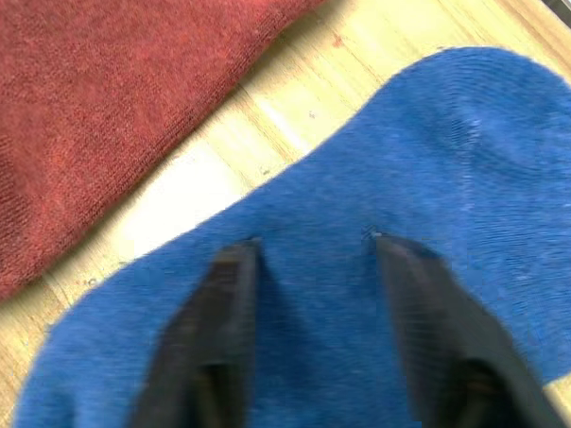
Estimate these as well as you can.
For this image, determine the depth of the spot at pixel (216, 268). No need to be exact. The spot at pixel (216, 268) sits about 82mm away.
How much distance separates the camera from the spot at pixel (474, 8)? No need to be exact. That's 141mm.
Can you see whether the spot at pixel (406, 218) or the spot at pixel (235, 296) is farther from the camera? That's the spot at pixel (406, 218).
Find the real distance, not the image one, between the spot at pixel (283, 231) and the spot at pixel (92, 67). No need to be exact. Around 83mm, point to point.
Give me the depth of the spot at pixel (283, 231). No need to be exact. Around 102mm.
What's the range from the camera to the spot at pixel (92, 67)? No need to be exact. Maybe 118mm.
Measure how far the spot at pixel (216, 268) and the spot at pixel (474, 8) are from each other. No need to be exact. Just about 141mm.
